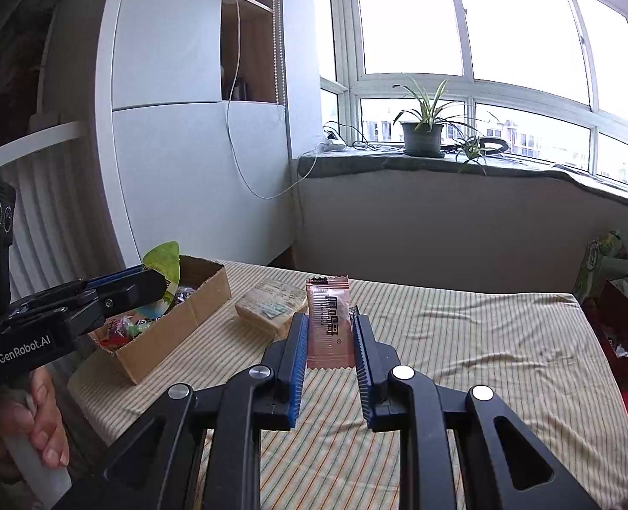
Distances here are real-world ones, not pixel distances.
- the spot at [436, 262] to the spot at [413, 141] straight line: 40.5 centimetres
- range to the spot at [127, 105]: 34.4 centimetres
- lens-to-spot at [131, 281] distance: 11.8 centimetres
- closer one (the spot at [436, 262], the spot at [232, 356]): The spot at [232, 356]
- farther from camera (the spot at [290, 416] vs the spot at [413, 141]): The spot at [413, 141]
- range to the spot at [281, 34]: 68.4 centimetres
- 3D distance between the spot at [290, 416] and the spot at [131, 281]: 10.9 centimetres
